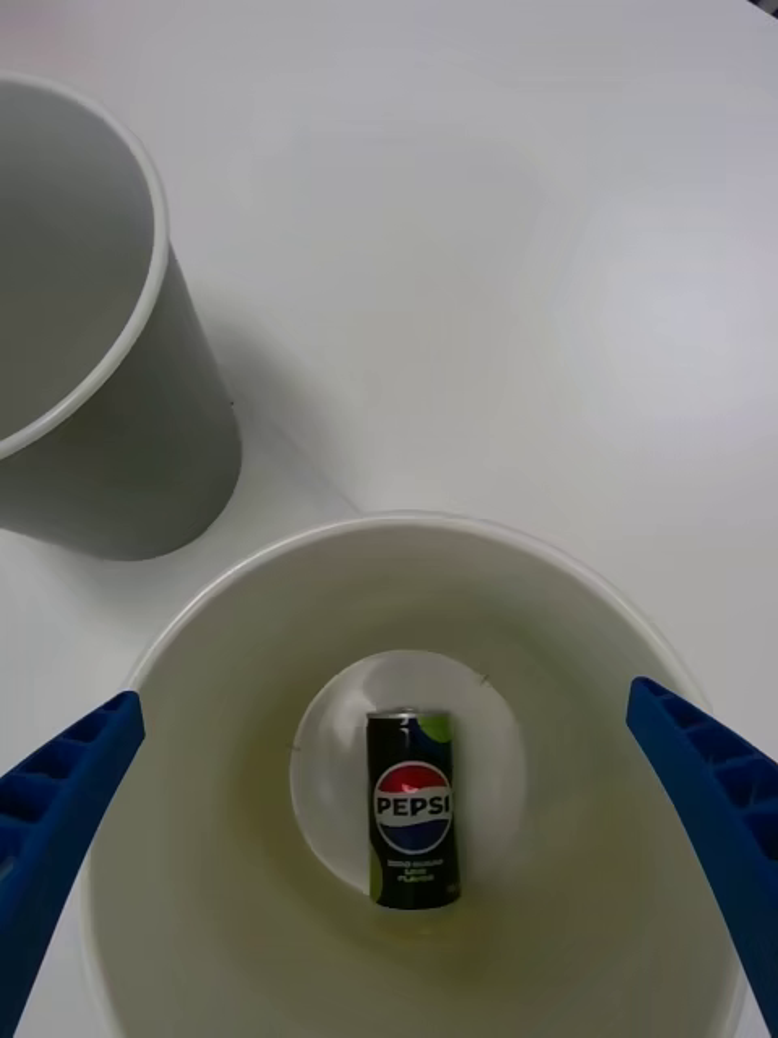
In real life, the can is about 0.100 m long.
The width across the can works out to 0.045 m.
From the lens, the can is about 0.342 m away.
